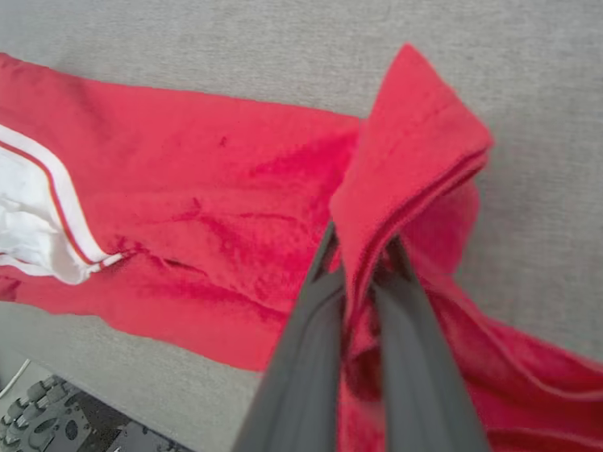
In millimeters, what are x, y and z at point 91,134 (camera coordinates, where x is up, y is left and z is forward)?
(59, 133, 265)

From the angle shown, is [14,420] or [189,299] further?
[14,420]

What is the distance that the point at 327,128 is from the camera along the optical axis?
0.193 metres

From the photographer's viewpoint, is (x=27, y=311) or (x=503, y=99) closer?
(x=503, y=99)

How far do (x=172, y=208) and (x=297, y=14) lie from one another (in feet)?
0.427

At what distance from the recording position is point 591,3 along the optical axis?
150mm

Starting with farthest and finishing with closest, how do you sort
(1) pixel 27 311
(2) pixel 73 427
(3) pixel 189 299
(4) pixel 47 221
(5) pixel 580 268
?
1. (2) pixel 73 427
2. (1) pixel 27 311
3. (4) pixel 47 221
4. (3) pixel 189 299
5. (5) pixel 580 268

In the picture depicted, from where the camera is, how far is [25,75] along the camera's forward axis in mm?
291

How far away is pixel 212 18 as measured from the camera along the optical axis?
25.0 centimetres

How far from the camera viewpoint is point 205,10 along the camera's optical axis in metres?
0.254

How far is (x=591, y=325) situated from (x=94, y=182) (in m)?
0.273

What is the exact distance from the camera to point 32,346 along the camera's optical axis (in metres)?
0.332

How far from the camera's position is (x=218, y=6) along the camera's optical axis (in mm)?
250

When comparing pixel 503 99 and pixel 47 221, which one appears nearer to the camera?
pixel 503 99

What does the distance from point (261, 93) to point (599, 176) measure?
174 millimetres

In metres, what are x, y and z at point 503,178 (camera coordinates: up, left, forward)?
(0.021, -0.088, 0.162)

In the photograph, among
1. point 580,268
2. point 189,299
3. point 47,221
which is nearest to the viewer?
point 580,268

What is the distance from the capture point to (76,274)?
26.3 cm

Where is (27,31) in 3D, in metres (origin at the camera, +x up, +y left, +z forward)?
(0.171, 0.239, 0.359)

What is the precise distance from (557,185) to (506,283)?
0.153 feet

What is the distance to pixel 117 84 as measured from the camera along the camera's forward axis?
284mm

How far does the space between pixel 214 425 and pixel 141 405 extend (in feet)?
0.202

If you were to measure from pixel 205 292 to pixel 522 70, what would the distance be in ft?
0.649
